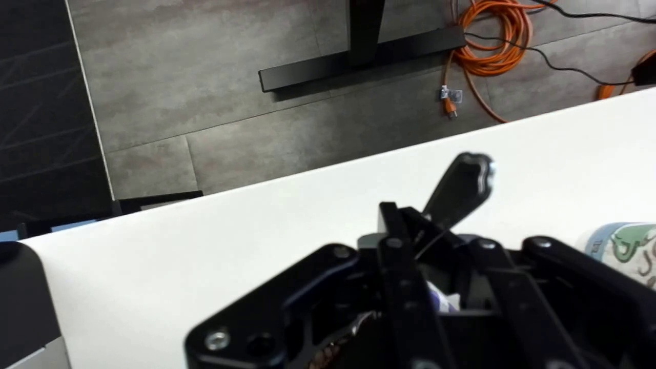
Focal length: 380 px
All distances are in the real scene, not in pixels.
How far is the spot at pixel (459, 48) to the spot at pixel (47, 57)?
about 131.5 cm
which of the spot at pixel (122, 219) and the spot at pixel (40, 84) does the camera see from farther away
the spot at pixel (40, 84)
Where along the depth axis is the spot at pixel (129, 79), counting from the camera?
about 121.7 cm
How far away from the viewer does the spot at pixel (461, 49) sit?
about 110.8 cm
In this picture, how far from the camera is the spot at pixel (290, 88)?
about 117.6 cm
